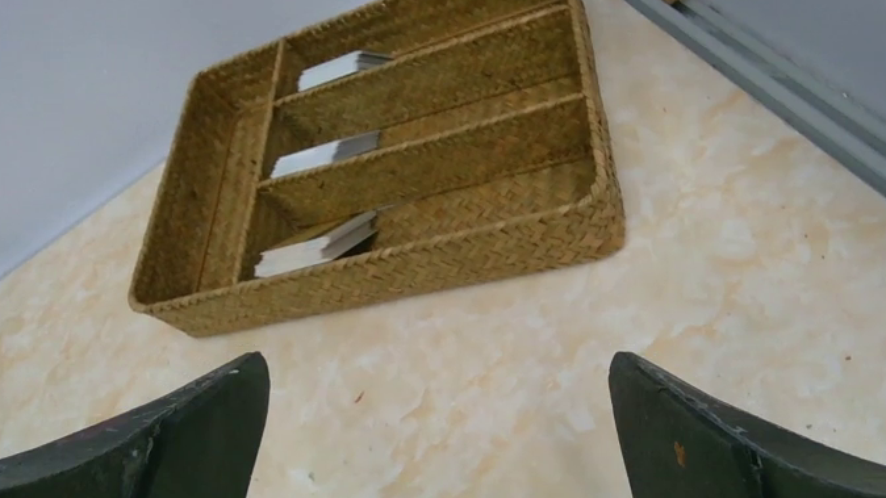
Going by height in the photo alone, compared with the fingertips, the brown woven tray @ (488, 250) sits higher.
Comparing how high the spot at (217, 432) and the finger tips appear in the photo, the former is lower.
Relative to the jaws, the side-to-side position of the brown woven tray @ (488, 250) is 25 millimeters to the right.
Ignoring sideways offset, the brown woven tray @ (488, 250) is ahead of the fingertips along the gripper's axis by 157 millimeters.
